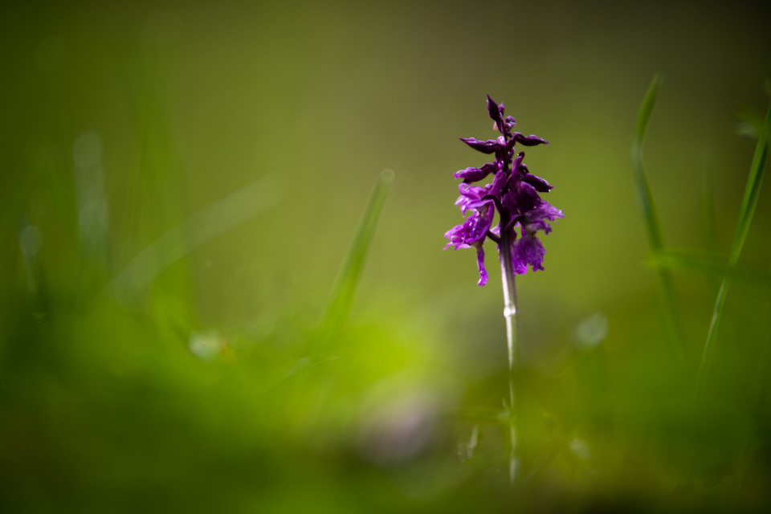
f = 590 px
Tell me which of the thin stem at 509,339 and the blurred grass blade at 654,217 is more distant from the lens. blurred grass blade
